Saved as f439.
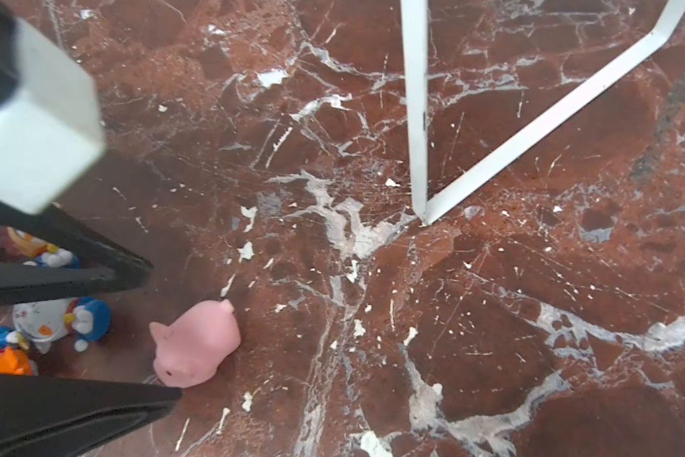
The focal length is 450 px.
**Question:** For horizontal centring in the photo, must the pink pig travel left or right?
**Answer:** Right

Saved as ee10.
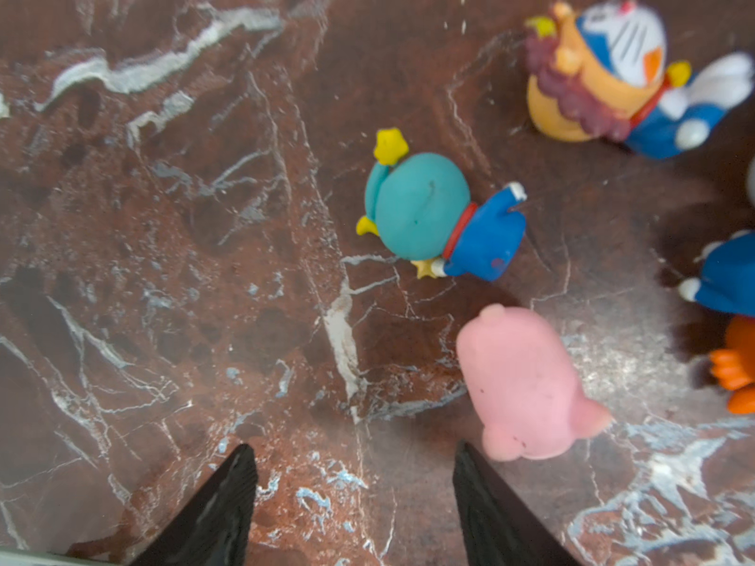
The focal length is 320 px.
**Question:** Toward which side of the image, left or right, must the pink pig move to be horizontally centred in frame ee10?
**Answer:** Left

